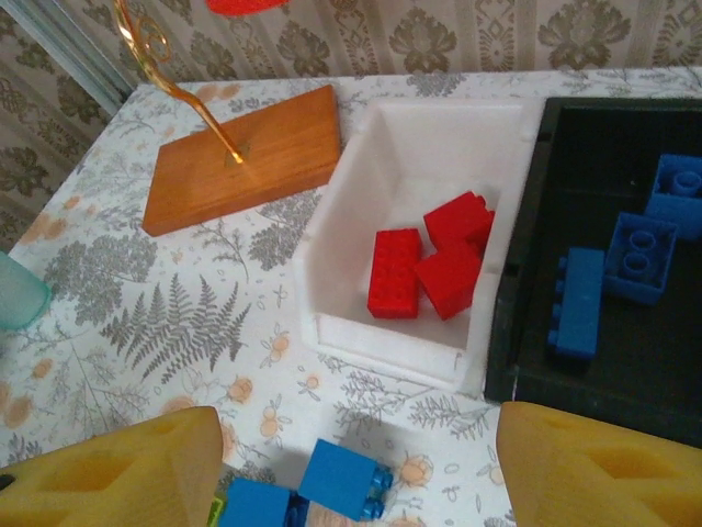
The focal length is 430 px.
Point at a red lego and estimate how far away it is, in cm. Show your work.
Pixel: (393, 291)
Edges: (392, 317), (397, 230)
Apparent size = sqrt((397 - 392)^2 + (317 - 230)^2) = 87 px
True size ≈ 6.4 cm
Distance = focal length * true size / apparent size = 430 * 6.4 / 87 = 31.6 cm
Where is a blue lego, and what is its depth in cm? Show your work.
Pixel: (342, 480)
Edges: (307, 467), (383, 497)
Apparent size = sqrt((383 - 307)^2 + (497 - 467)^2) = 82 px
True size ≈ 4.7 cm
Distance = focal length * true size / apparent size = 430 * 4.7 / 82 = 24.6 cm
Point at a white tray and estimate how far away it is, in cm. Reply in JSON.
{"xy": [418, 153], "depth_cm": 33.4}
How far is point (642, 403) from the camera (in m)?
0.20
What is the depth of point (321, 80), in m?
0.48
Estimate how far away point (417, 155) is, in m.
0.34
